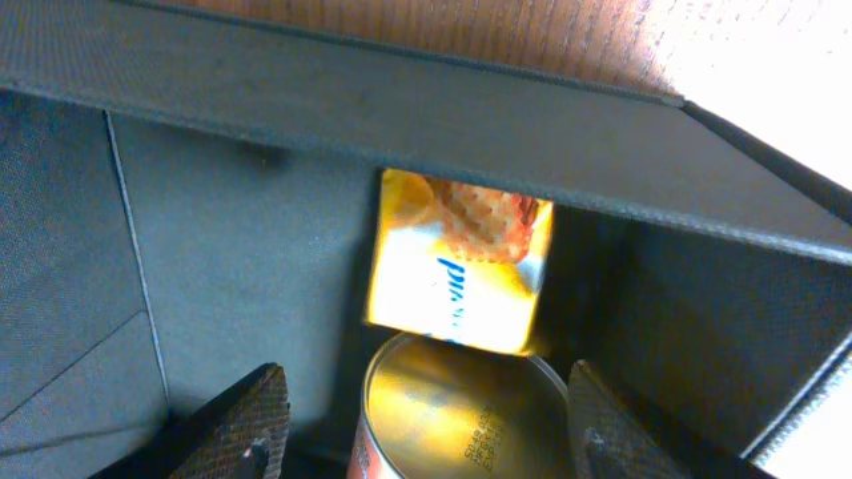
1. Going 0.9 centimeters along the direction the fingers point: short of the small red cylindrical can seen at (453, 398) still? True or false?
True.
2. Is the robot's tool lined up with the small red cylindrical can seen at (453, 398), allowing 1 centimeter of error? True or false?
False.
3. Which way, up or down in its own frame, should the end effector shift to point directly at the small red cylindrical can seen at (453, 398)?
Down.
